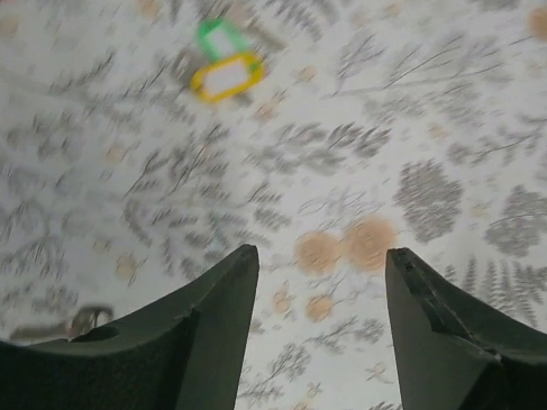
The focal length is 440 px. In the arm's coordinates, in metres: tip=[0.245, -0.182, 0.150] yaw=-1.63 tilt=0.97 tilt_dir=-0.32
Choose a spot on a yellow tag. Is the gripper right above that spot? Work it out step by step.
Yellow tag: at (221, 80)
Where the gripper would land: (243, 241)
Offset right in the image: about -0.017 m
Offset up in the image: about 0.102 m
Image right, in the arm's axes = (cos(yaw), sin(yaw)) = (cos(-1.63), sin(-1.63)) = (-0.059, -0.998)
Image up, in the arm's axes = (-sin(yaw), cos(yaw)) = (0.998, -0.059)
Move = offset right * image right + offset up * image up = -0.017 * (-0.059, -0.998) + 0.102 * (0.998, -0.059) = (0.103, 0.011) m
New position = tip + move = (0.245, -0.182) + (0.103, 0.011) = (0.348, -0.171) m
Distance to move = sqrt(0.103^2 + 0.011^2) = 0.104 m
Lined up (within 0.02 m)? 0.104 >= 0.02, so no
